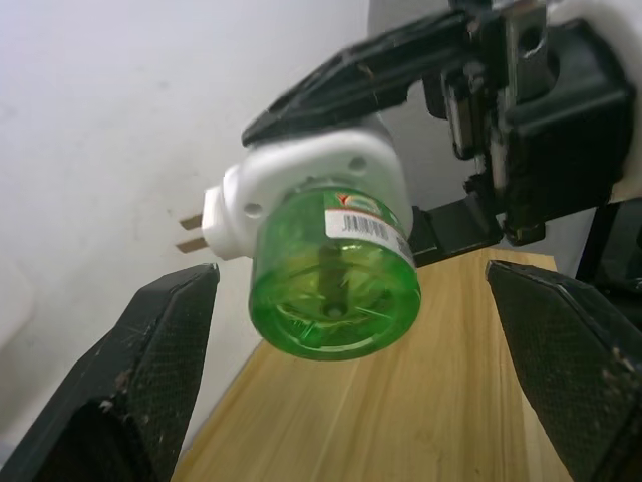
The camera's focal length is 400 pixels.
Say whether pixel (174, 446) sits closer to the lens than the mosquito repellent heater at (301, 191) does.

yep

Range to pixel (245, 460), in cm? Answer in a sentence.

Along the camera's viewing axis, pixel (245, 460) is 29 centimeters out.

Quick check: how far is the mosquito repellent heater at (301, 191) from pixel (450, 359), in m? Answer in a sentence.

The mosquito repellent heater at (301, 191) and pixel (450, 359) are 0.31 meters apart.

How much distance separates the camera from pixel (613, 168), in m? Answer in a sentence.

The distance between the lens and pixel (613, 168) is 0.11 meters.

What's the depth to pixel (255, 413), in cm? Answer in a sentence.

Seen from the camera, pixel (255, 413) lies at a depth of 33 centimeters.

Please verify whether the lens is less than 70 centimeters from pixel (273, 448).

yep

